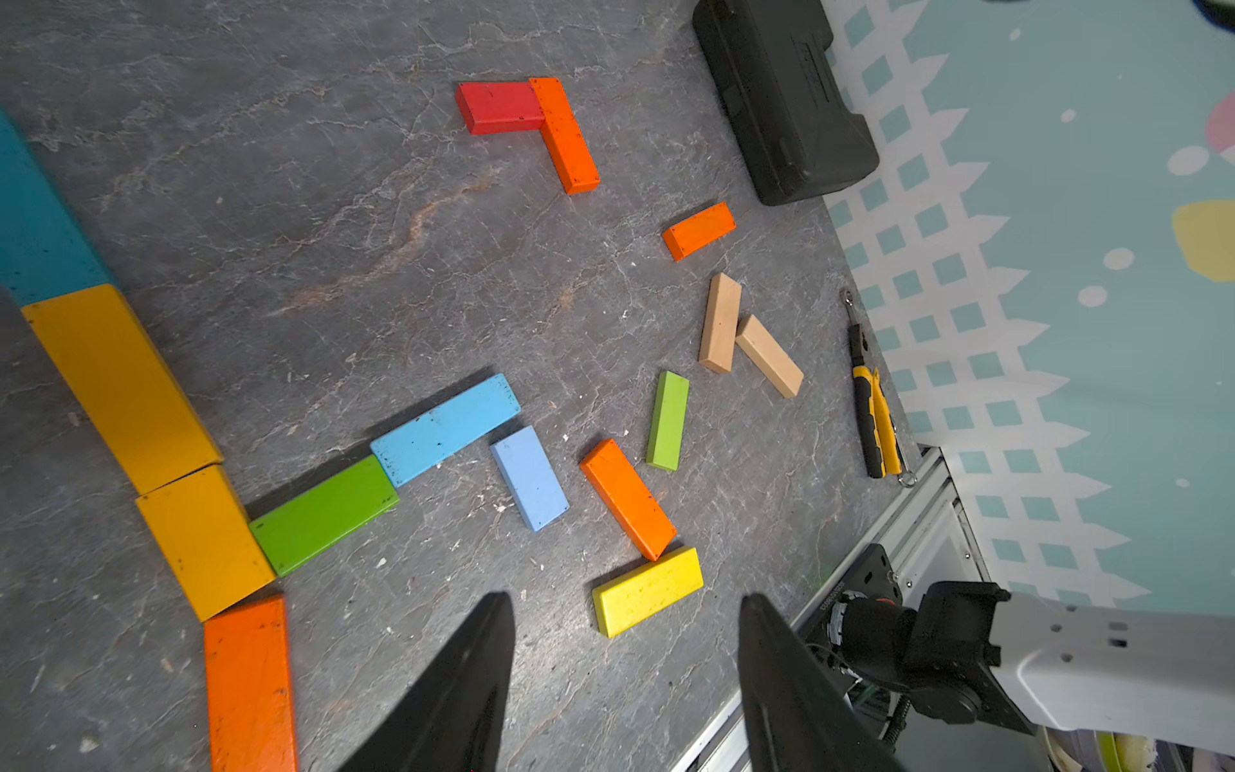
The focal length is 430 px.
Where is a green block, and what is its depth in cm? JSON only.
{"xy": [302, 529], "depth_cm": 21.9}
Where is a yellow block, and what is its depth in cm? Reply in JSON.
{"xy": [628, 599], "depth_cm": 30.3}
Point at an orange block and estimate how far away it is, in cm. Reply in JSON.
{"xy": [606, 468], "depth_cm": 31.7}
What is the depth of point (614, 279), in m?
0.370
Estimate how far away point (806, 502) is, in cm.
44.1
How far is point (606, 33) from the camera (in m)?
0.425
